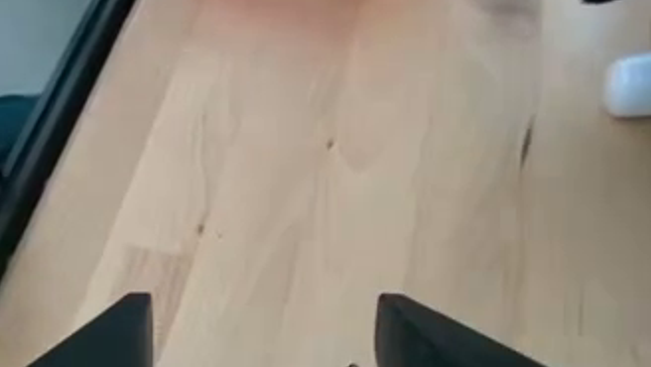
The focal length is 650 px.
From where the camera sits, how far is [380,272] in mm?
282

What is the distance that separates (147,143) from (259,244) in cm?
9.0

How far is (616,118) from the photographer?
1.037 ft

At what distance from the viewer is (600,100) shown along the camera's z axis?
1.059 feet

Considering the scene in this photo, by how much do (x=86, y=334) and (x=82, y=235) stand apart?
0.792 feet

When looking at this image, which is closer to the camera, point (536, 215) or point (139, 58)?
point (536, 215)

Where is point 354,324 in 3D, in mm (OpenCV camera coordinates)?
(11, 58, 270)

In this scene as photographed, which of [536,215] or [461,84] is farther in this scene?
[461,84]

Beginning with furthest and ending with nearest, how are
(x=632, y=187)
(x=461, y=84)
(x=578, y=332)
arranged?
1. (x=461, y=84)
2. (x=632, y=187)
3. (x=578, y=332)

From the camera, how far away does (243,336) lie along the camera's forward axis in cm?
27.0

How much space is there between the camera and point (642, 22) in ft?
1.136

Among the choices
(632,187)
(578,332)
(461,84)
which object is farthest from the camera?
(461,84)

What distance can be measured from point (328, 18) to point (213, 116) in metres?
0.088

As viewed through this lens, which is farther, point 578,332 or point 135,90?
point 135,90

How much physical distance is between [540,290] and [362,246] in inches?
2.85

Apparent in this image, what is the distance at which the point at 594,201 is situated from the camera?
0.293 metres

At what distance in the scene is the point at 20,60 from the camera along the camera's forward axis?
1.561m

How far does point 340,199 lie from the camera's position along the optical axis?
11.96 inches

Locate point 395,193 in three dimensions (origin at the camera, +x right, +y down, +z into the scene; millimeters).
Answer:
(30, 5, 303)

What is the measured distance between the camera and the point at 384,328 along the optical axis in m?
0.106

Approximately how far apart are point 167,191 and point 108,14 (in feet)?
0.472

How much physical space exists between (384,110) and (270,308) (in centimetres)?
11.7

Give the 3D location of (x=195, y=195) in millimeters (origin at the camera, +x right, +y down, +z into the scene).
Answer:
(-64, 6, 313)
